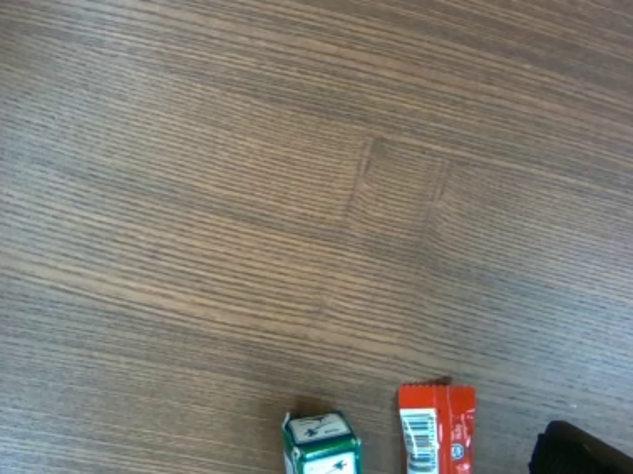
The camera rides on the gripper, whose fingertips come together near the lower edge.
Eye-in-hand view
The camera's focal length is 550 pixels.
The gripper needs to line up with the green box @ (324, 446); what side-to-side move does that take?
24 mm right, approximately.
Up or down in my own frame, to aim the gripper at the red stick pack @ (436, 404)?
The gripper should go down.
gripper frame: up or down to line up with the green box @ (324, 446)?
Shift down.
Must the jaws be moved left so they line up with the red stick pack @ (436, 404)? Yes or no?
No.
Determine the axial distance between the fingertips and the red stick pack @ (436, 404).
123 mm in the pointing direction.
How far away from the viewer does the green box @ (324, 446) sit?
223 mm, roughly.
